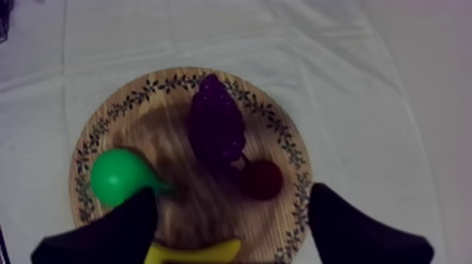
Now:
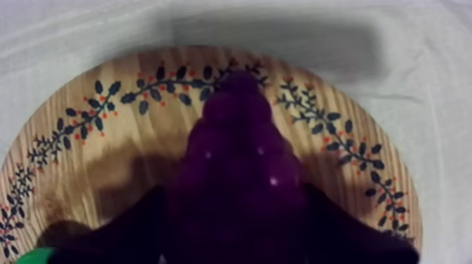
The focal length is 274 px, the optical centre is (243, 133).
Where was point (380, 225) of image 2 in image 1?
[278, 142]
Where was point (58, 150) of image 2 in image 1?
[125, 110]
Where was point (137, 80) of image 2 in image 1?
[165, 80]
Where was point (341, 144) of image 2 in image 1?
[251, 104]
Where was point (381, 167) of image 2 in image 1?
[273, 114]
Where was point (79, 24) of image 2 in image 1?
[135, 56]
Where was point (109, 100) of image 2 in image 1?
[152, 88]
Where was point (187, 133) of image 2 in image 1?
[186, 101]
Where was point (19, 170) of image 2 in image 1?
[100, 121]
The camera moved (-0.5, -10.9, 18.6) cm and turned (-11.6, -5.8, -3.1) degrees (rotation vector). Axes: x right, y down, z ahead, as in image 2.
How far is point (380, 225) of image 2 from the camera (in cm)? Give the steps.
In image 1: (278, 142)
Lens distortion: too large to triangulate
Depth by eye ≈ 14.6 cm
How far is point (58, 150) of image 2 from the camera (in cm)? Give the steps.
In image 1: (125, 110)
Lens distortion: too large to triangulate
Depth by eye ≈ 12.9 cm
